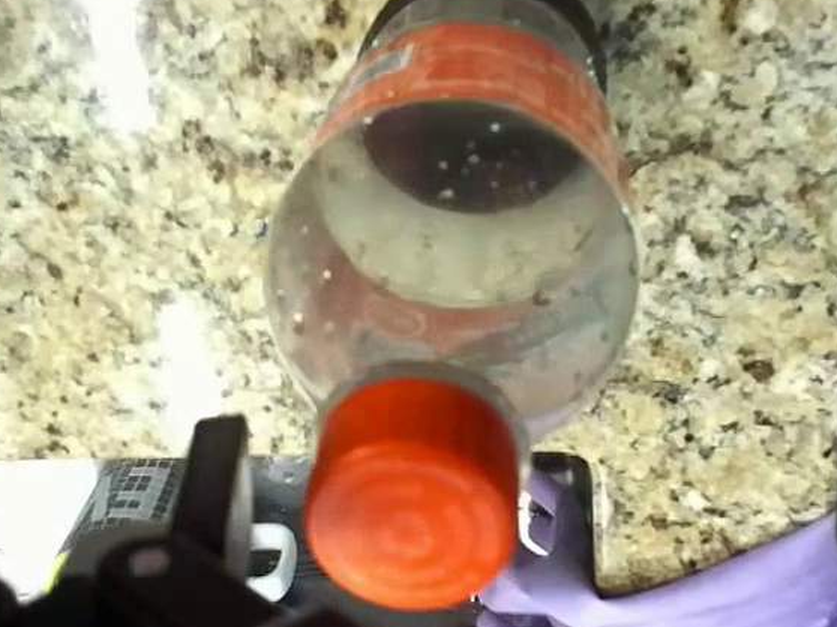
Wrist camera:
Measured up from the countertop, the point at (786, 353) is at 0.0 inches.
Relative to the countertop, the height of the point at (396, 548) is 8.8 inches.
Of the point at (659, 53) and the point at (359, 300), the point at (359, 300) is higher.
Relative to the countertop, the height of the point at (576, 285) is 6.3 inches.
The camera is 13.3 inches above the countertop.
